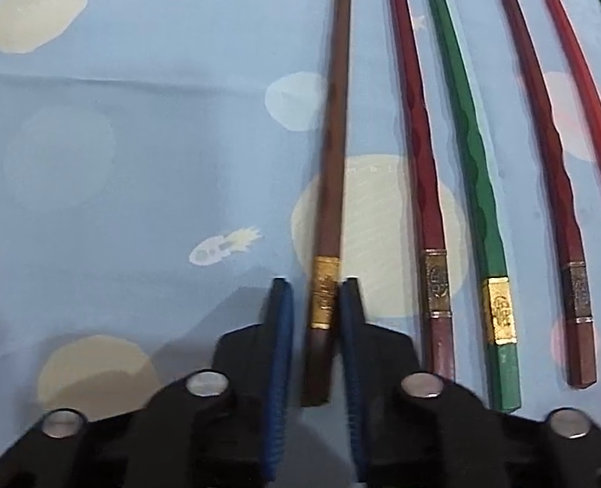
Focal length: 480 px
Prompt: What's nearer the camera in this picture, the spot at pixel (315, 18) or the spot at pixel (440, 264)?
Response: The spot at pixel (440, 264).

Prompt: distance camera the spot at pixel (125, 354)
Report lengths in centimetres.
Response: ~12.3 cm.

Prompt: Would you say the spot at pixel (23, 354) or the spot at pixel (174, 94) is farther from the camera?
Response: The spot at pixel (174, 94).

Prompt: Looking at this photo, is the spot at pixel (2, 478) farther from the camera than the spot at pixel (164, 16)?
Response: No.

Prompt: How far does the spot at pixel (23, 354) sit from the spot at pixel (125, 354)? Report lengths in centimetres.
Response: ~3.2 cm.

